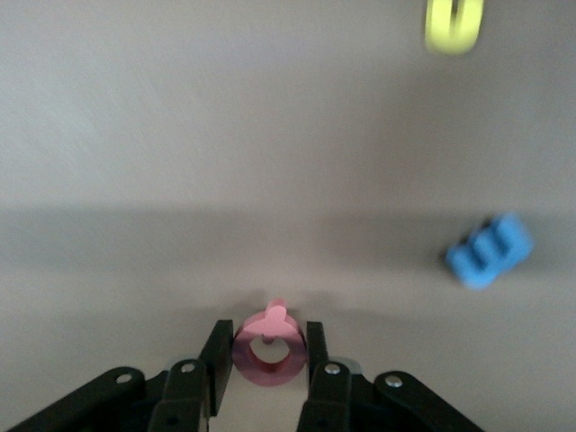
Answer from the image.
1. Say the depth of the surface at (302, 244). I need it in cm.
18.2 centimeters
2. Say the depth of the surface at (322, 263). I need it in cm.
18.4 centimeters
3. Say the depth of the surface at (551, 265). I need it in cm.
18.7 centimeters
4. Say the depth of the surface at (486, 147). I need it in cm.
17.8 centimeters
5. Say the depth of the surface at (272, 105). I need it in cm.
17.2 centimeters
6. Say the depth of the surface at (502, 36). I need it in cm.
17.0 centimeters
